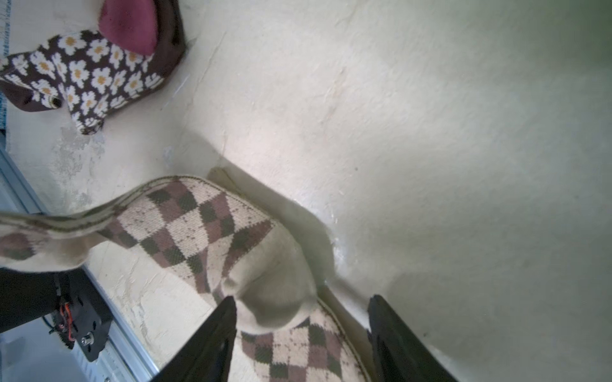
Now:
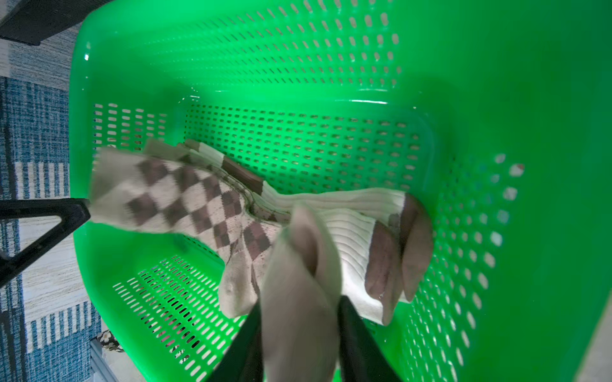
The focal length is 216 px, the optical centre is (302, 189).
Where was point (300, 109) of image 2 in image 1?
out of view
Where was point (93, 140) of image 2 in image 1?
out of view
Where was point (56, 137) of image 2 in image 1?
out of view
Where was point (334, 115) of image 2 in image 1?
out of view
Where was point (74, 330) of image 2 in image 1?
out of view
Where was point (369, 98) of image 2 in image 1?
out of view
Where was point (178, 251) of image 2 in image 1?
out of view
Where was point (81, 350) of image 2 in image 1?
out of view
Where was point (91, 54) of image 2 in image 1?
out of view
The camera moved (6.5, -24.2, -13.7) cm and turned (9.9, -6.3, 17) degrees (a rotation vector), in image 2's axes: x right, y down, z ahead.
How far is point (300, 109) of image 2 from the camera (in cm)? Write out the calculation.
In image 1: out of view, so can't triangulate
Estimated depth ≈ 19.6 cm
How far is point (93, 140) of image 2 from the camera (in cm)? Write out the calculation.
In image 1: out of view, so can't triangulate
Estimated depth ≈ 23.9 cm
